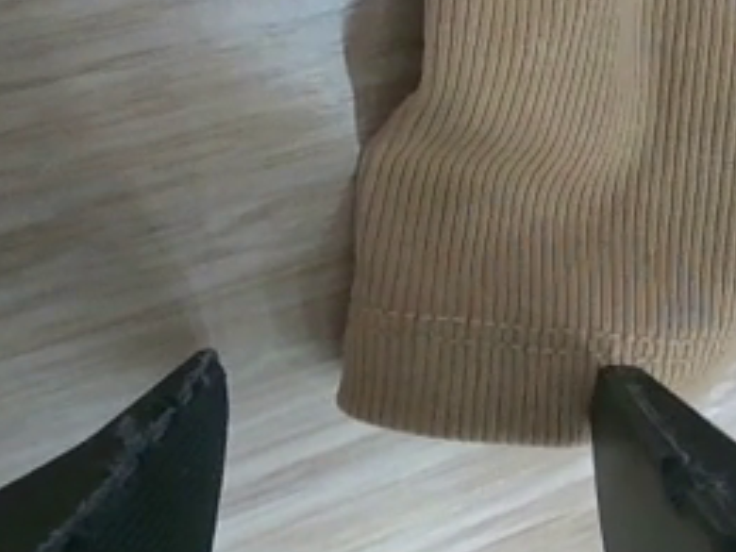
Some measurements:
[request] Is the spot at <593, 52> more than 9 cm from where the picture was taken? (yes/no)
[reply] yes
[request] distance camera the spot at <397, 128>
(Unit: cm)
[reply] It's roughly 14.7 cm from the lens.
[request] Is the spot at <731, 448> less than 5 cm out from the lens? (yes/no)
[reply] no
